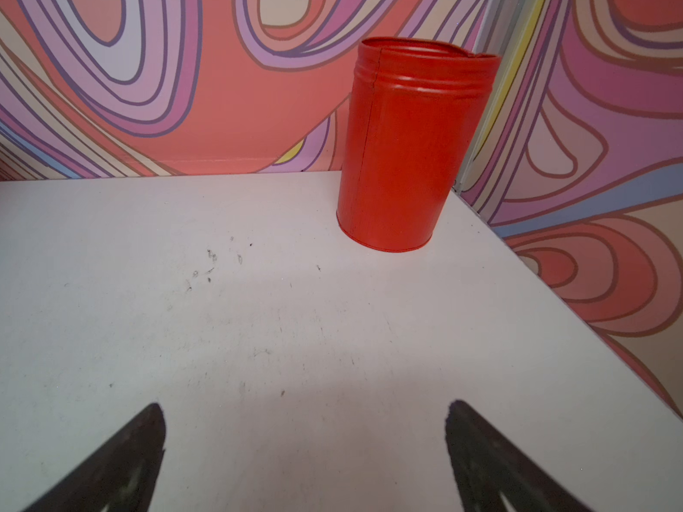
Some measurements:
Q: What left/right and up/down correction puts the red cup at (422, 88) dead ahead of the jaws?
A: 8.2 centimetres to the right; 9.4 centimetres up.
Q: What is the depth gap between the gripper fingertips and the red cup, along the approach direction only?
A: 18.3 centimetres.
